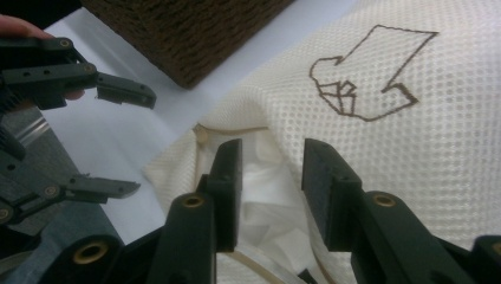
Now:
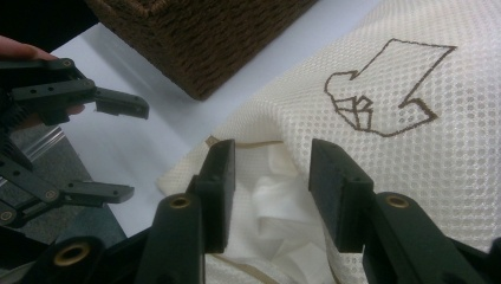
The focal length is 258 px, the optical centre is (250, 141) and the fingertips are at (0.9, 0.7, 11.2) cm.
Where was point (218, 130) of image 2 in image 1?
[205, 118]
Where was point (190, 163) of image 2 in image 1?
[177, 151]
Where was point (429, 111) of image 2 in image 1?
[410, 96]
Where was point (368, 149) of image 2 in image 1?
[350, 134]
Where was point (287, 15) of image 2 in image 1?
[276, 3]
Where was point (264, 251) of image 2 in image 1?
[250, 237]
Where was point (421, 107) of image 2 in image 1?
[403, 91]
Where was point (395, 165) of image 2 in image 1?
[376, 148]
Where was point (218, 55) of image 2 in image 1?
[205, 42]
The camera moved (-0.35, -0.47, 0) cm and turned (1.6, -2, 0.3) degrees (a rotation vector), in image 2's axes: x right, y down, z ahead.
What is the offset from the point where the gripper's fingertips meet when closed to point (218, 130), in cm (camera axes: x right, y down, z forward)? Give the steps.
Same point in image 1: (205, 118)
Lens distortion: small
Corrected for the turn = (205, 118) rotated by (-1.6, 2, -0.3) degrees = (214, 126)
Shift in x = 214 - 218 = -4 px, too small to triangulate
Depth ≈ 22.2 cm
Right of the camera = (x - centre x) · depth / focal length = (218 - 250) · 22.2 / 258 = -2.8 cm
Down from the camera = (y - centre y) · depth / focal length = (130 - 141) · 22.2 / 258 = -0.9 cm
From the fingertips = (right, down, depth) - fingertips = (-2.8, -0.9, 22.2) - (0.9, 0.7, 11.2) = (-3.7, -1.6, 11.0) cm
Would the fingertips close on that exact spot? no
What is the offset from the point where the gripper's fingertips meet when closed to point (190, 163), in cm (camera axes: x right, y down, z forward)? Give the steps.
Same point in image 1: (177, 151)
Lens distortion: small
Corrected for the turn = (177, 151) rotated by (-1.6, 2, -0.3) degrees = (187, 158)
Shift in y = 158 - 163 = -5 px, too small to triangulate
Depth ≈ 24.5 cm
Right of the camera = (x - centre x) · depth / focal length = (190 - 250) · 24.5 / 258 = -5.7 cm
Down from the camera = (y - centre y) · depth / focal length = (163 - 141) · 24.5 / 258 = 2.1 cm
From the fingertips = (right, down, depth) - fingertips = (-5.7, 2.1, 24.5) - (0.9, 0.7, 11.2) = (-6.6, 1.4, 13.3) cm
Would the fingertips close on that exact spot? no
